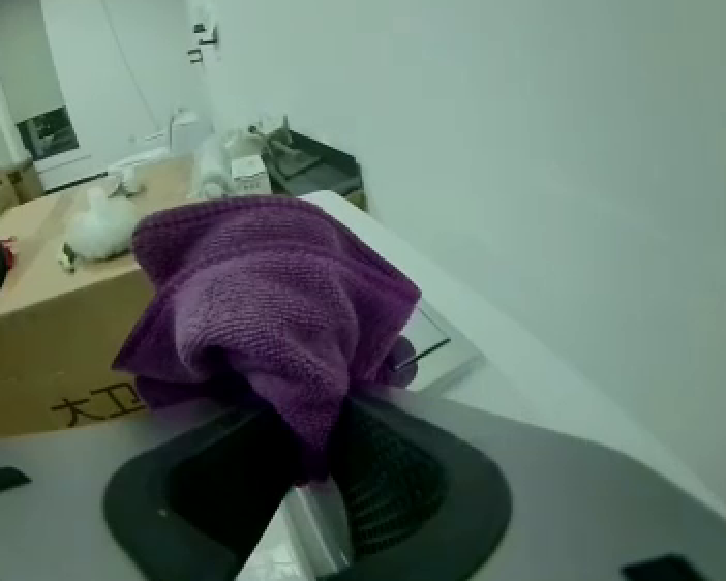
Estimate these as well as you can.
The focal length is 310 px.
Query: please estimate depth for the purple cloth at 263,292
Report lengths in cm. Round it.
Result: 10
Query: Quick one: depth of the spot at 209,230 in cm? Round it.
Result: 10
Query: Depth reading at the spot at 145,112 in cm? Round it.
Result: 257
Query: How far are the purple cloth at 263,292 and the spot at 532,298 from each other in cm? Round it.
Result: 24
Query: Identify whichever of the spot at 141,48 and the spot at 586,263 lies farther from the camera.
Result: spot at 141,48
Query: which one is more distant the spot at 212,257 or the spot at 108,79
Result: spot at 108,79
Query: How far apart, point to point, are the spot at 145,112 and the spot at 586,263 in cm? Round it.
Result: 396
